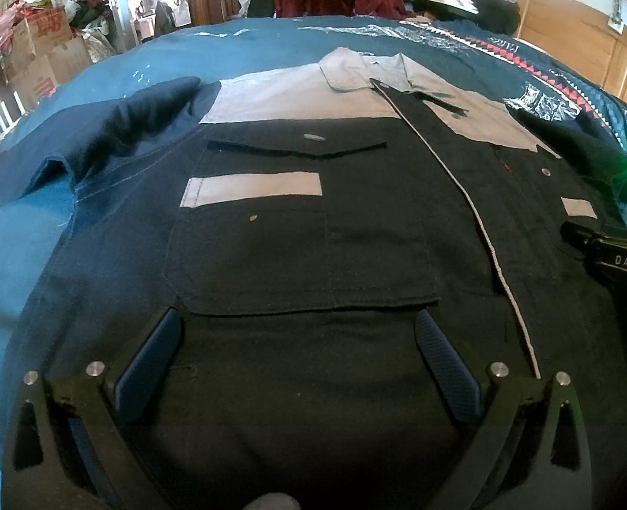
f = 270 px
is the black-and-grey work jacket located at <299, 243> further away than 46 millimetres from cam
Yes
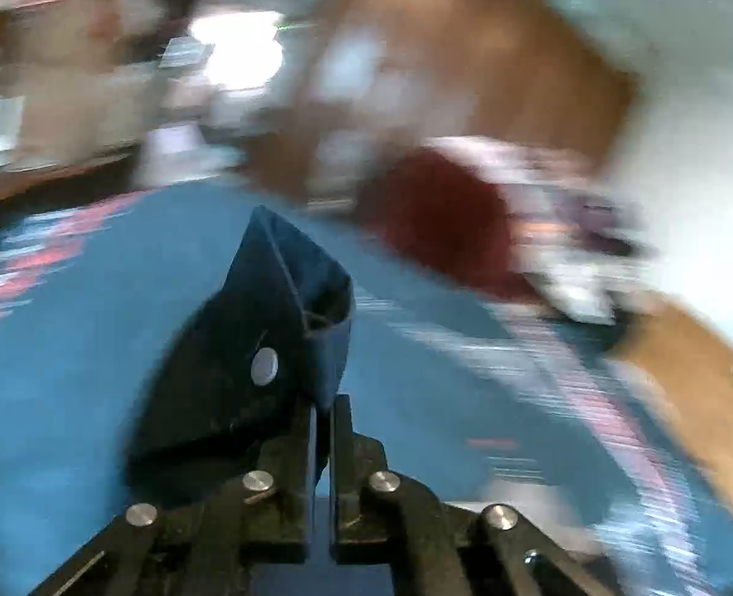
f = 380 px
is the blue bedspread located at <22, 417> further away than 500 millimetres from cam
No
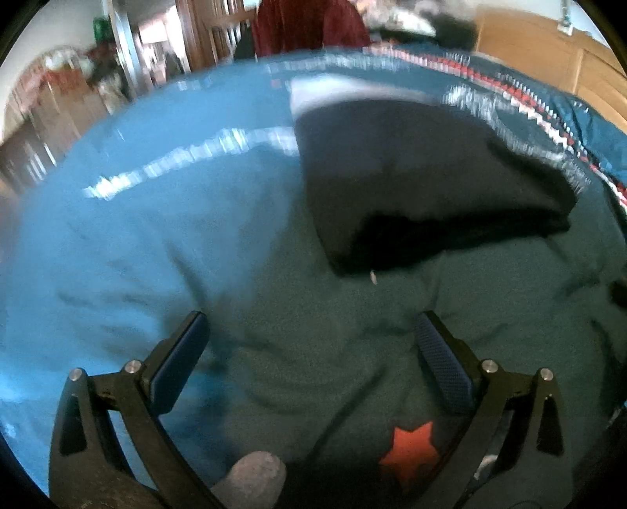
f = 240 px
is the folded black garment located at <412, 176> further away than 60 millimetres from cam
Yes
